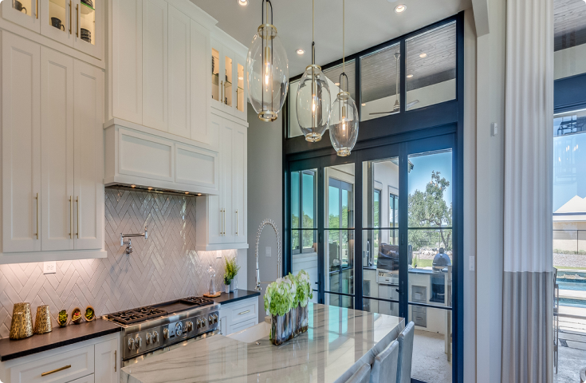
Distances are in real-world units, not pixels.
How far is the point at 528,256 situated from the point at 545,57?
1.48 m

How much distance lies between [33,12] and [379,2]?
8.07ft

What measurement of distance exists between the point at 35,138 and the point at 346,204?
276 centimetres

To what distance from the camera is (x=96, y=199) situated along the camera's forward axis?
235 cm

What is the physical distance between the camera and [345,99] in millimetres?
2109

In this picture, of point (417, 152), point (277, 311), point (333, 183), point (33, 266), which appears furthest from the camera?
point (333, 183)

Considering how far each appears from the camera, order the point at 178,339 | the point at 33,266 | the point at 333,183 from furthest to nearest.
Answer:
the point at 333,183
the point at 178,339
the point at 33,266

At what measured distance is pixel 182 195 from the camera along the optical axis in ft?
10.6

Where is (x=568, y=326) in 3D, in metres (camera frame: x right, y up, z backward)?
(2.00, -0.98, -2.40)

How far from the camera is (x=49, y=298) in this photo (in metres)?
2.24

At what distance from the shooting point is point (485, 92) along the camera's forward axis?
8.81 feet

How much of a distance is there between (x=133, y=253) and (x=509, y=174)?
122 inches

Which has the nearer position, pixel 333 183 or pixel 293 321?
pixel 293 321

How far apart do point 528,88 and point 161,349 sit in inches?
134

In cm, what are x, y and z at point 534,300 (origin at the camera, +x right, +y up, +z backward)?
(177, -80, -242)

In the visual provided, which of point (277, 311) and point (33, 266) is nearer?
point (277, 311)

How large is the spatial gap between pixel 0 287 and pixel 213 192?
5.31 feet

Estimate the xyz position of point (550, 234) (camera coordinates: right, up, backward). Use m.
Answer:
(1.87, -0.31, -2.39)

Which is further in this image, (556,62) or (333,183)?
(333,183)

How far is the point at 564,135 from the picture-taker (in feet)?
8.04

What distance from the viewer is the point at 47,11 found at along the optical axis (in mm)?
2141

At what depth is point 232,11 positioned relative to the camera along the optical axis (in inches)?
116

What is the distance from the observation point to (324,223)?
383 centimetres
